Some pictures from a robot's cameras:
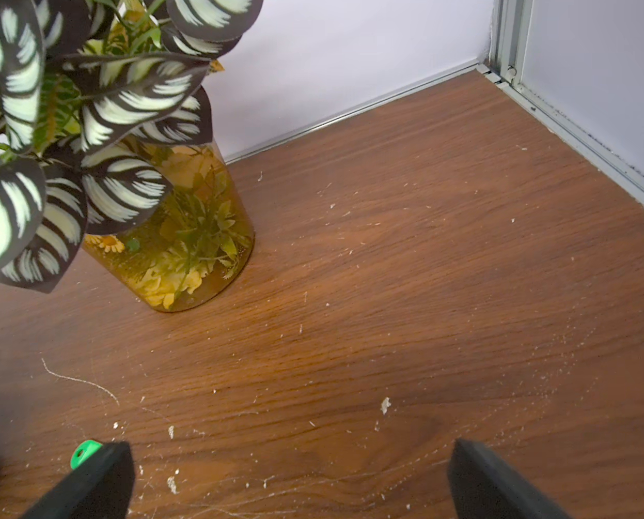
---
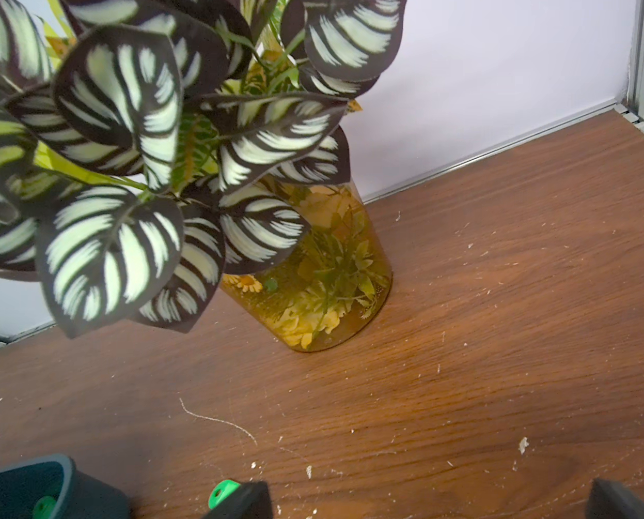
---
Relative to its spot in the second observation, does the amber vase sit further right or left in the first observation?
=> left
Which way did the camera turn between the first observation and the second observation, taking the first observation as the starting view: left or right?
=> left
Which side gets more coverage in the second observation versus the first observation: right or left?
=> left
